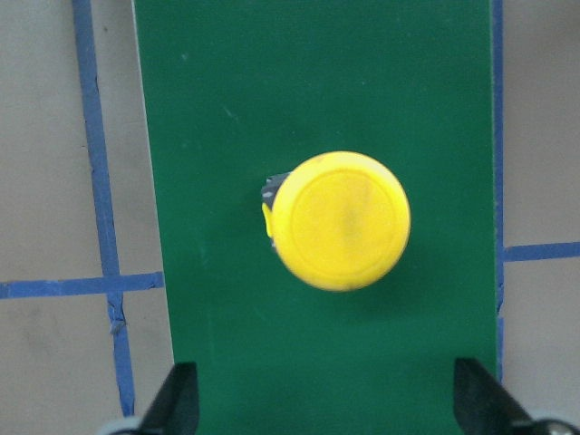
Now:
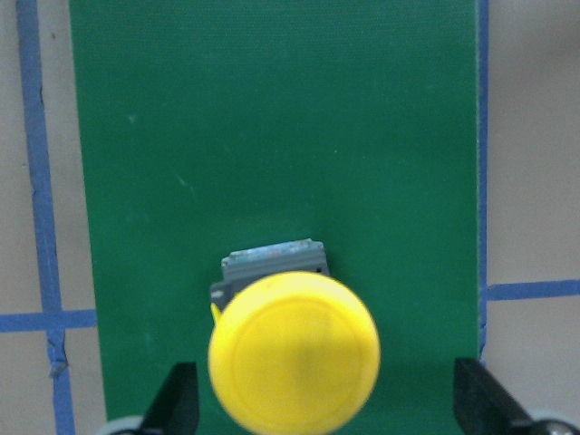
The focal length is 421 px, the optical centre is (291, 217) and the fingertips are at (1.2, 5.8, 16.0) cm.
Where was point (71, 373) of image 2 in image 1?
[128, 331]
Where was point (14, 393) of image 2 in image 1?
[79, 349]
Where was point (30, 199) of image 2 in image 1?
[89, 177]
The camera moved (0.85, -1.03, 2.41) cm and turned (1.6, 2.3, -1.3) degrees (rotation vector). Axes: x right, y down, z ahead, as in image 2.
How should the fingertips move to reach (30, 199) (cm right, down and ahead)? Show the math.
In image 1: (89, 177)
Lens distortion: small
With the camera's turn undone = (89, 177) rotated by (-1.6, -2.3, 1.3) degrees = (69, 183)
Shift in x = 69 − 30 = 39 px
Pixels from centre = 69 − 291 = -222 px
Depth = (focal length × move right − pixels from centre × move ahead) ÷ shift = (421 × 0.85 − (-222) × 2.41) ÷ 39 = (357.85 − (-535.02)) ÷ 39 = 892.87 ÷ 39 = 22.9 cm
Right of the camera = (x − centre x) × depth ÷ focal length = (30 − 291) × 22.9 ÷ 421 = -14.2 cm
Down from the camera = (y − centre y) × depth ÷ focal length = (199 − 217) × 22.9 ÷ 421 = -1.0 cm
Offset = (right, down, depth) − fingertips = (-14.2, -1.0, 22.9) − (1.2, 5.8, 16.0) = (-15.4, -6.8, 6.9) cm
Would closing now pinch that exact spot? no
